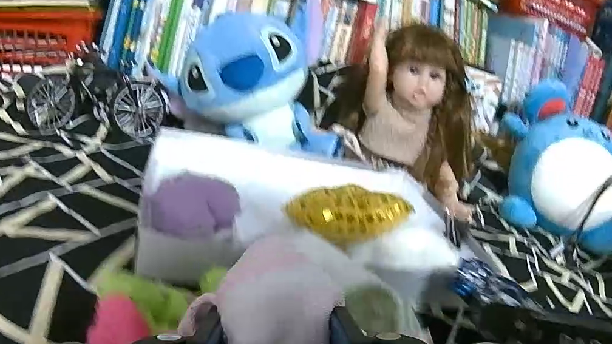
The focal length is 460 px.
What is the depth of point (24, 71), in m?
0.481
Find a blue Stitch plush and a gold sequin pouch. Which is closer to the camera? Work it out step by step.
Blue Stitch plush: pixel (244, 77), depth ≈ 45.8 cm
Gold sequin pouch: pixel (348, 212), depth ≈ 33.7 cm
Comparison: 33.7 < 45.8
Closer to the camera: gold sequin pouch
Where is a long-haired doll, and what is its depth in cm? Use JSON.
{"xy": [412, 98], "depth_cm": 52.2}
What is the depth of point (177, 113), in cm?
53.9
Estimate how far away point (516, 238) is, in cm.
52.7
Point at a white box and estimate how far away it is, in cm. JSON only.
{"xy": [187, 156], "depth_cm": 47.3}
